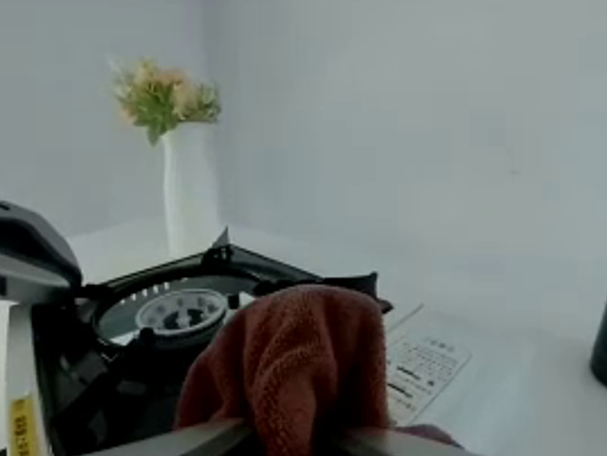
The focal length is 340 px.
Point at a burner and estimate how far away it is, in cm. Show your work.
Position in the image: (177, 312)
Opposite edges: (136, 321), (227, 305)
Span in pixels = sqrt((227 - 136)^2 + (321 - 305)^2) = 92 px
True span ≈ 7.0 cm
Depth = focal length * true span / span in pixels = 340 * 7.0 / 92 = 25.9 cm
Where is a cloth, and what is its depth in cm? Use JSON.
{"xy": [321, 373], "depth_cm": 10.1}
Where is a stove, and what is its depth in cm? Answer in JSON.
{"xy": [95, 337], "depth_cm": 21.5}
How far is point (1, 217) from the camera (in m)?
0.234
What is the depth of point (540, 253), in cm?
72.1
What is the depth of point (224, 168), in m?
1.545
